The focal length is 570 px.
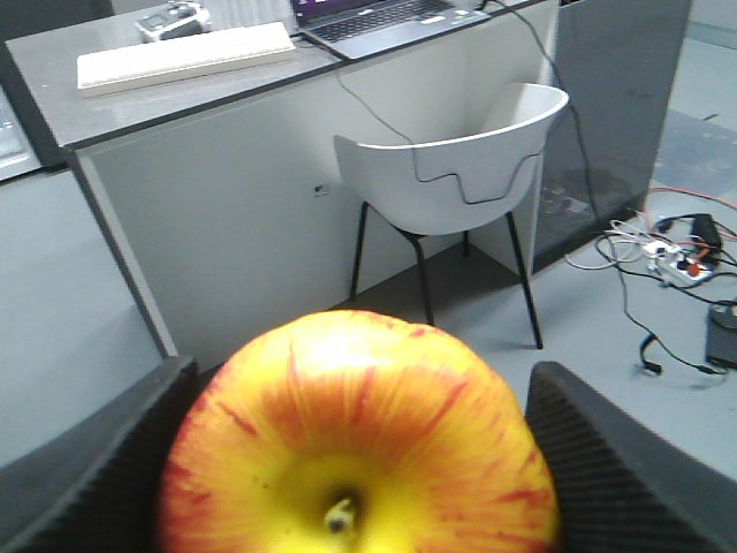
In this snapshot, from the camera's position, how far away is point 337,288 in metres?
1.919

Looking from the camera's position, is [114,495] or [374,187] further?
[374,187]

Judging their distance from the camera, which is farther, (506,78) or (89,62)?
(506,78)

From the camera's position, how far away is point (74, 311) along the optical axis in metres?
2.036

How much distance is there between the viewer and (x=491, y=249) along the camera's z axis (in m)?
2.072

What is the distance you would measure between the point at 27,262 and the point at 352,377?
2.599 meters

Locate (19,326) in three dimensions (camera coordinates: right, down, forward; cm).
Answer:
(-121.7, 23.8, 200.3)

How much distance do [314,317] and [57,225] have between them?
9.010 ft

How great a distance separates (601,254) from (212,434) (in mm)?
2115

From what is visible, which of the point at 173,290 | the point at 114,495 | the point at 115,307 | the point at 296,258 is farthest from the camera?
the point at 115,307

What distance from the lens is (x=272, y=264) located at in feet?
5.602

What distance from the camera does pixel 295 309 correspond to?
1.857 m

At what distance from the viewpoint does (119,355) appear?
184.7 centimetres

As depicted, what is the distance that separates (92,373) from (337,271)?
83.0cm

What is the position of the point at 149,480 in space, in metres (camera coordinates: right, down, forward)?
(-0.035, 0.035, 0.091)

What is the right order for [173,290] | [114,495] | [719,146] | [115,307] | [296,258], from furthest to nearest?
[719,146], [115,307], [296,258], [173,290], [114,495]

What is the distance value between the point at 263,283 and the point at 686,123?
2216mm

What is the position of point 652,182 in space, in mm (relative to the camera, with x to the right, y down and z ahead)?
(1174, -314, 2363)

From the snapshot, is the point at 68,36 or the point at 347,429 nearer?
the point at 347,429

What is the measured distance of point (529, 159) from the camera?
1376 mm

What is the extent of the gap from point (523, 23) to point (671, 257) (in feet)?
3.205

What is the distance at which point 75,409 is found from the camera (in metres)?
1.686

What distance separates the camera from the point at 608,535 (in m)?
0.080
